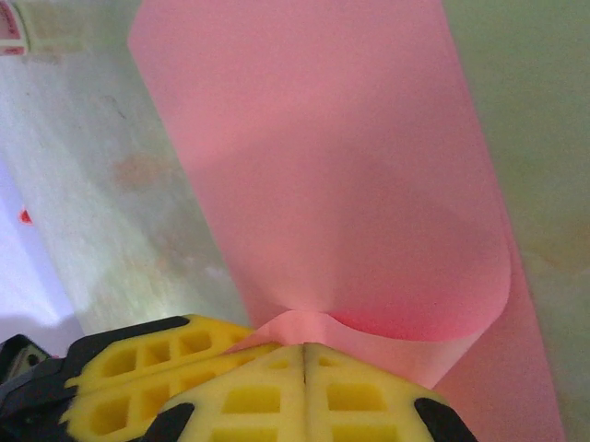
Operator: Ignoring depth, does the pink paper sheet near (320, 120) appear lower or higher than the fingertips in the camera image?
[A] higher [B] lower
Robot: [A]
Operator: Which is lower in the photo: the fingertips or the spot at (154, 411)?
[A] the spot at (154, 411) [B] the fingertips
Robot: [A]
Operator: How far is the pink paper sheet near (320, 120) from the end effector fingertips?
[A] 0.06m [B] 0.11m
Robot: [A]
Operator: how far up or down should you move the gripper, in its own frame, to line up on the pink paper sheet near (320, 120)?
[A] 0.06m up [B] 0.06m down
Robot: [A]
